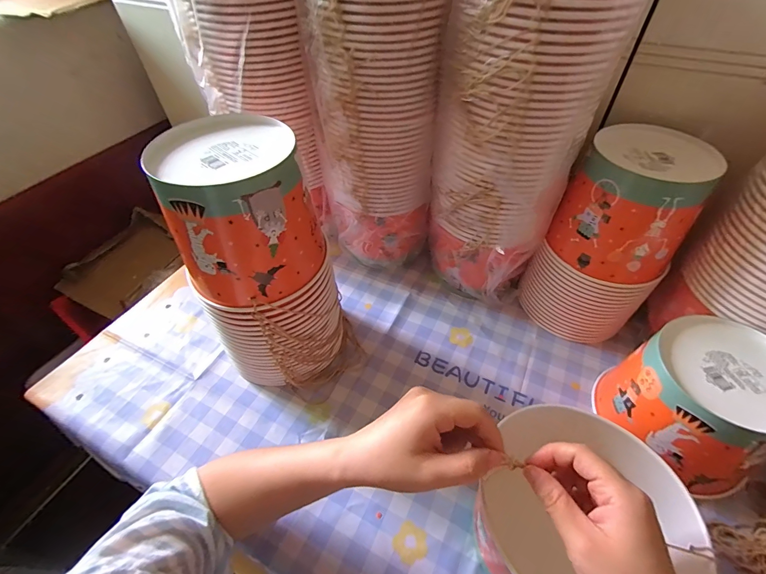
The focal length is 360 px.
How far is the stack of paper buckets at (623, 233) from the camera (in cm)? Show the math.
Edges: (675, 130), (556, 335)
True size ~ 31.7 cm
Size in pixels = sqrt((675 - 556)**2 + (335 - 130)**2) = 237 px
Depth = focal length * true size / size in pixels = 360 * 31.7 / 237 = 48.2 cm
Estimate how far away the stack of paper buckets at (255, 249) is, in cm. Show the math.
Edges: (203, 118), (313, 378)
True size ~ 33.4 cm
Size in pixels = sqrt((313 - 203)**2 + (378 - 118)**2) = 282 px
Depth = focal length * true size / size in pixels = 360 * 33.4 / 282 = 42.6 cm
